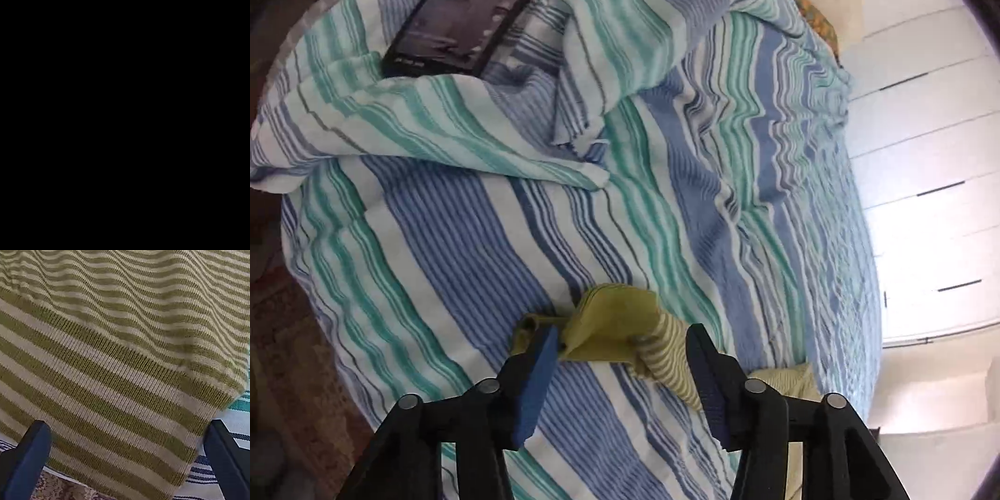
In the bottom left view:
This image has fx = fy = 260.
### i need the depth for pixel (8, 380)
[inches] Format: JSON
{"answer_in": 5.6}

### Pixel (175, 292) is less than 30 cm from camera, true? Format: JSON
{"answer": true}

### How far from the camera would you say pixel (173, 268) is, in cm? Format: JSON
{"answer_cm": 14.4}

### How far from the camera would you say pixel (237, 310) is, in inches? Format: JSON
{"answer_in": 5.3}

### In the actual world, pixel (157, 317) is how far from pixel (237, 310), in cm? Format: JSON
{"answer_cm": 4.8}

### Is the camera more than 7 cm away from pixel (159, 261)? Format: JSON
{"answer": true}

